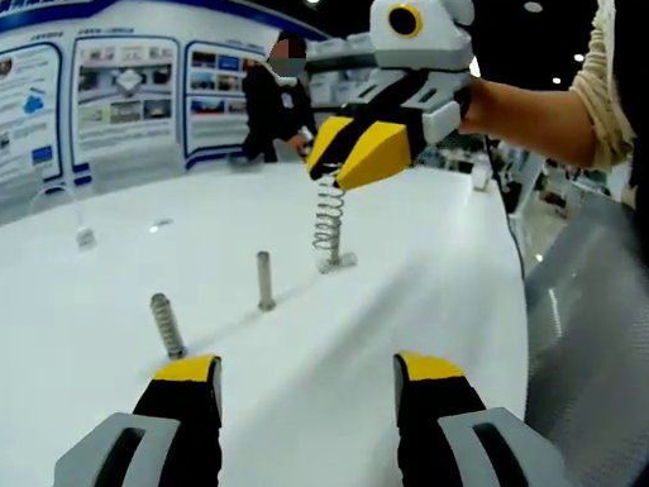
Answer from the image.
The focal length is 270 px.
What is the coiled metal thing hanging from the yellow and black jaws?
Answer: A spring
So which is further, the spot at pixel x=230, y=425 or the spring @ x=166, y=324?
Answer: the spring @ x=166, y=324
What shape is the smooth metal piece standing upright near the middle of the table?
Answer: A thin cylinder
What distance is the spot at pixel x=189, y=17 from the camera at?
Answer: about 1503 millimeters
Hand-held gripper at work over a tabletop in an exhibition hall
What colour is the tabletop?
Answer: White
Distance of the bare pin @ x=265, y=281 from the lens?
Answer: about 240 millimeters
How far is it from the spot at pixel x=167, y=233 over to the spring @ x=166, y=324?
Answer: about 308 millimeters
